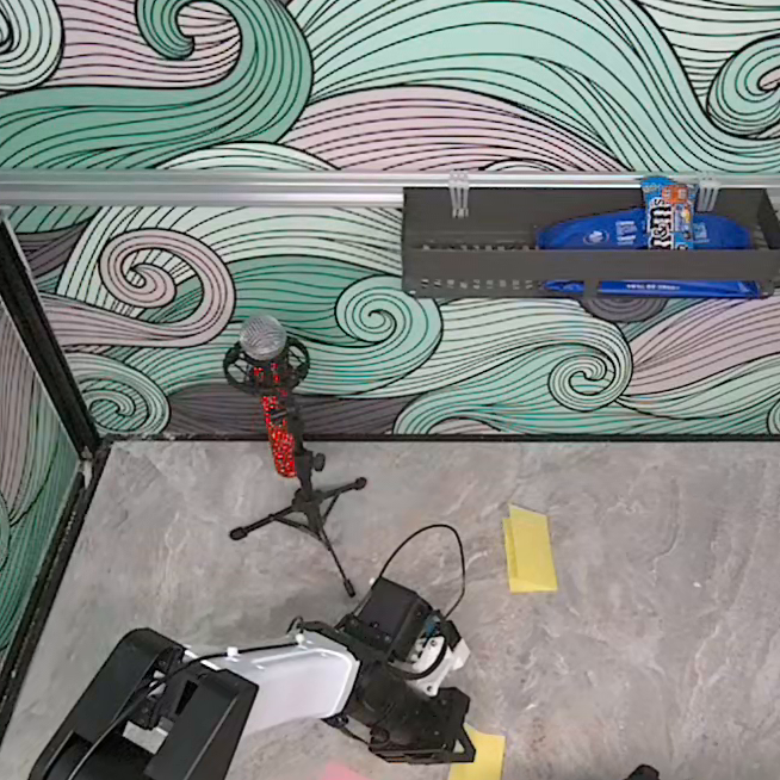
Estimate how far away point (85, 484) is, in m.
1.23
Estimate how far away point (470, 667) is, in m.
1.00
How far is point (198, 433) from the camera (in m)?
1.28
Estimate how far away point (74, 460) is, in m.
1.27
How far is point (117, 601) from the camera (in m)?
1.06
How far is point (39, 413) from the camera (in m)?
1.16
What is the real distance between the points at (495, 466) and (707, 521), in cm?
29.6
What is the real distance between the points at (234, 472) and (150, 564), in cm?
17.7
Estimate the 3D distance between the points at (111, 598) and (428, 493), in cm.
42.3
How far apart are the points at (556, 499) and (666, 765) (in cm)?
38.8
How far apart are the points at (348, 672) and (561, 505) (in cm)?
54.1
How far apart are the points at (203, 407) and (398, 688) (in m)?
0.63
